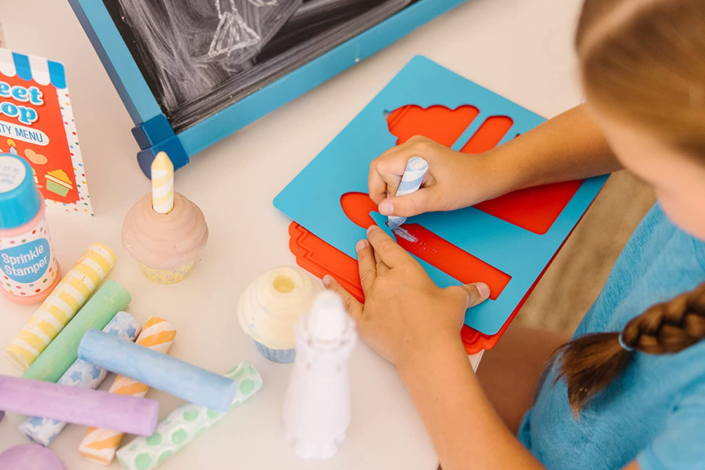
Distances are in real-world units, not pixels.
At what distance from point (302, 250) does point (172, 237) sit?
14 cm

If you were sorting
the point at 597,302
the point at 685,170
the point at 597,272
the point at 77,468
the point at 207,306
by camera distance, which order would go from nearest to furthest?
the point at 685,170 < the point at 77,468 < the point at 207,306 < the point at 597,302 < the point at 597,272

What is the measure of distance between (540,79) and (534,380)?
38 cm

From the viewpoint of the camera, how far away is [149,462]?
0.51m

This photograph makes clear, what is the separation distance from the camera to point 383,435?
56 centimetres

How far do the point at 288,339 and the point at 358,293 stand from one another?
0.43 ft

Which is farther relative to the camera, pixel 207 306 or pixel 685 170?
pixel 207 306

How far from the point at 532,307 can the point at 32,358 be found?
991 millimetres

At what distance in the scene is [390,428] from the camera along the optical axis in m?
0.56

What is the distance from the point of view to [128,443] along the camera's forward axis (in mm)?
525

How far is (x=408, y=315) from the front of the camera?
59 centimetres

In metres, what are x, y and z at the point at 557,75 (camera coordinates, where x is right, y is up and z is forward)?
(0.26, 0.20, 0.83)

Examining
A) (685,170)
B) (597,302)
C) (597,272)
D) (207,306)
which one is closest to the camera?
(685,170)

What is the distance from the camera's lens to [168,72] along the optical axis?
65 centimetres

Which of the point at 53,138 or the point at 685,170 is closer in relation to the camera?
the point at 685,170

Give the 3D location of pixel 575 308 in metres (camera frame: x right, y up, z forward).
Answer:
(0.45, -0.15, 1.31)

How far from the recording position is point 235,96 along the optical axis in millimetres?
699

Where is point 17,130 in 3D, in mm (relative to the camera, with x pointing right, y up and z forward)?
(-307, 96, 591)

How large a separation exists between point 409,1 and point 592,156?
0.29 metres

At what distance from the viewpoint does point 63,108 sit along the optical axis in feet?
1.85

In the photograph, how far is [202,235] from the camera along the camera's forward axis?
0.59 m

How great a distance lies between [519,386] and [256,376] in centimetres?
40

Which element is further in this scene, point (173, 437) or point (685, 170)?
point (173, 437)
